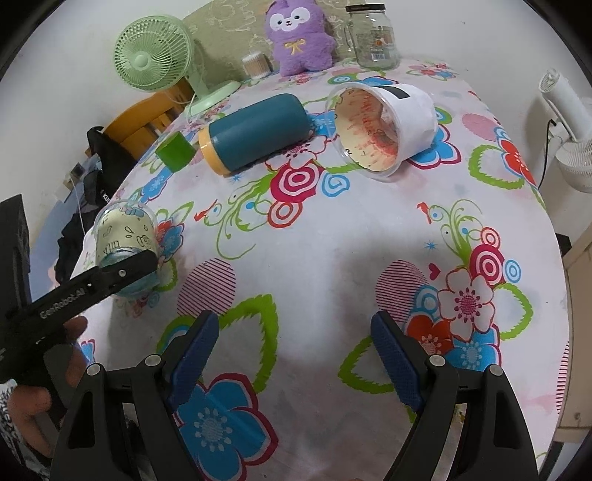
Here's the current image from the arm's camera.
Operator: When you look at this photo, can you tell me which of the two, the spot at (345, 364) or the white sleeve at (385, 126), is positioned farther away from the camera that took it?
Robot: white sleeve at (385, 126)
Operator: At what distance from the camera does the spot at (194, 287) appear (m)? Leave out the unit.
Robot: 0.174
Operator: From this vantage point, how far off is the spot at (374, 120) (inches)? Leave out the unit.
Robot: 7.1
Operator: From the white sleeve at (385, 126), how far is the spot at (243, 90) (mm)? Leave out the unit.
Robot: 416
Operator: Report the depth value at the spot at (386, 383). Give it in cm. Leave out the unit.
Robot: 10.0
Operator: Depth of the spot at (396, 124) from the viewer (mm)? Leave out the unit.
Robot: 116
